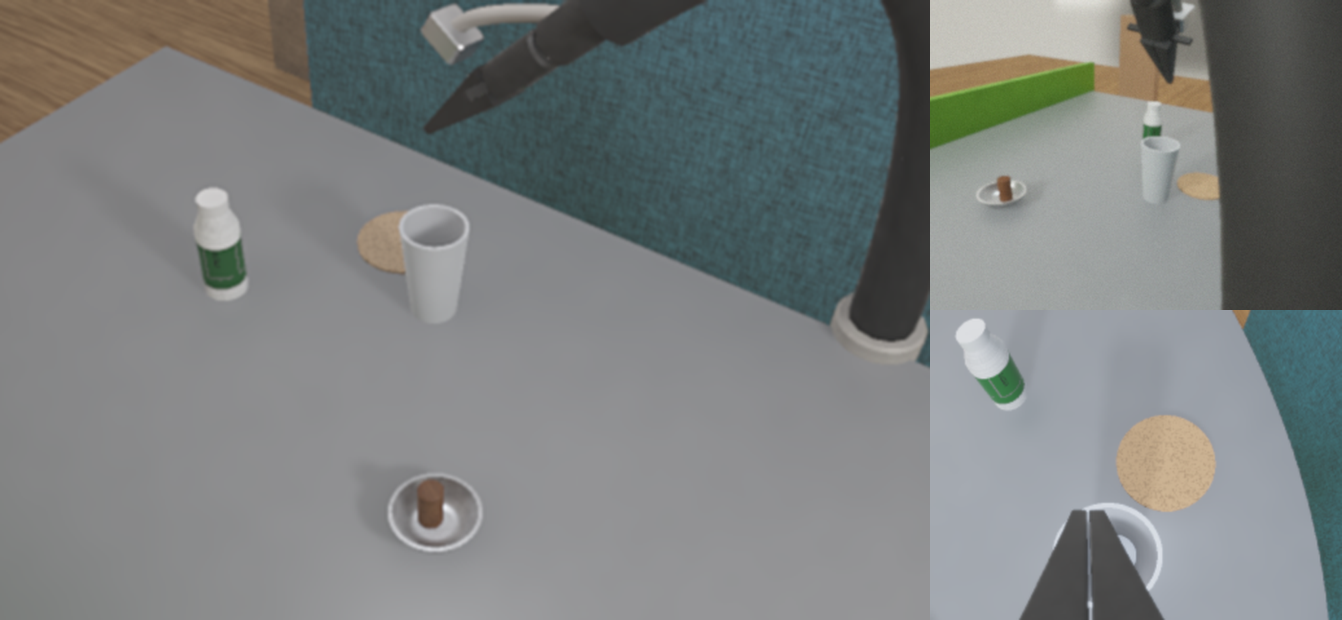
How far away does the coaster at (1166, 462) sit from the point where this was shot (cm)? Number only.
31.1
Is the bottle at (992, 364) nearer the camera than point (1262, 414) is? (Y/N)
Y
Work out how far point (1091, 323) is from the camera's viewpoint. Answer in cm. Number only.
36.9
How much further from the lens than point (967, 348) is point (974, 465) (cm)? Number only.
8.1
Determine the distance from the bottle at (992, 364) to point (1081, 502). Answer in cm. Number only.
16.0
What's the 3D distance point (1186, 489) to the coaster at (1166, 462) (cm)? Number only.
3.4
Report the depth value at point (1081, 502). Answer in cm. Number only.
30.1
